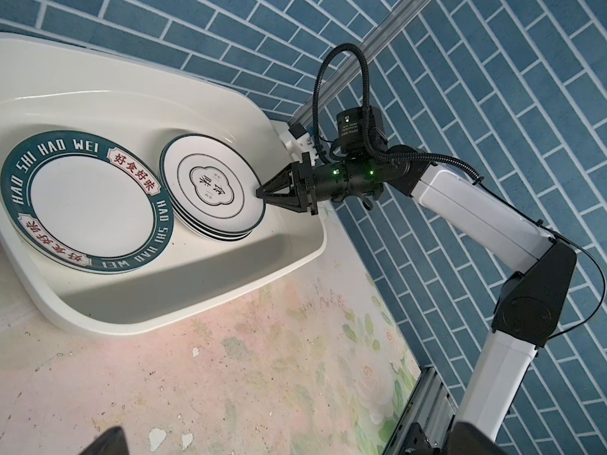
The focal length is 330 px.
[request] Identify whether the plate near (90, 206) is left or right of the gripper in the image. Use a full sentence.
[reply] In the photo, the plate near (90, 206) is found to the left of the gripper.
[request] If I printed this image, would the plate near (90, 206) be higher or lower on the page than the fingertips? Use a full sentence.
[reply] The plate near (90, 206) is higher in the image.
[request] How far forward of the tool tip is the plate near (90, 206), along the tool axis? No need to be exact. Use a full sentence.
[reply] The remaining forward travel before the fingers are even with the plate near (90, 206) is 30 cm.
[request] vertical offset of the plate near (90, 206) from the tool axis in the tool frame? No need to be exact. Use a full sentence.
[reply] The gripper's vertical error to the plate near (90, 206), expressed in its own frame, is 5 cm down.
